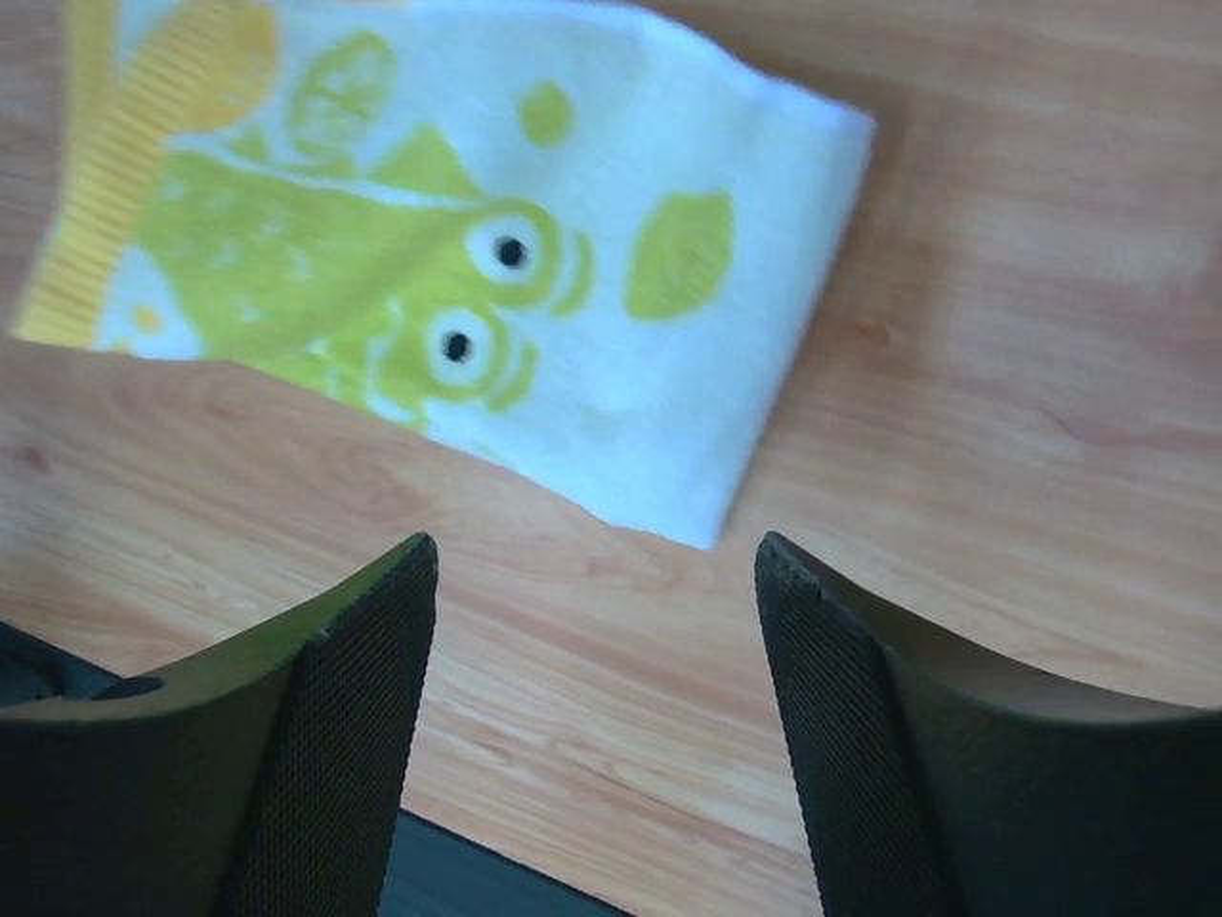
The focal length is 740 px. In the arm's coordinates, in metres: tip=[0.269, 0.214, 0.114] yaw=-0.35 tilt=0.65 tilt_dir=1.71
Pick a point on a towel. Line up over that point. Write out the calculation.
Towel: pixel (537, 230)
Going straight down, the gripper lands at: (686, 454)
Gap right in the image ≈ -0.045 m
Gap up in the image ≈ 0.062 m
Image right, in the arm's axes = (cos(yaw), sin(yaw)) = (cos(-0.35), sin(-0.35)) = (0.939, -0.343)
Image up, in the arm's axes = (-sin(yaw), cos(yaw)) = (0.343, 0.939)
Move = gap right × image right + gap up × image up = -0.045 × (0.939, -0.343) + 0.062 × (0.343, 0.939) = (-0.021, 0.074) m
Target = tip + move = (0.269, 0.214) + (-0.021, 0.074) = (0.248, 0.288) m
Length of the move = √((-0.021)² + 0.074²) = 0.077 m
Lined up before moving (within 0.02 m)? 0.077 ≥ 0.02, so no
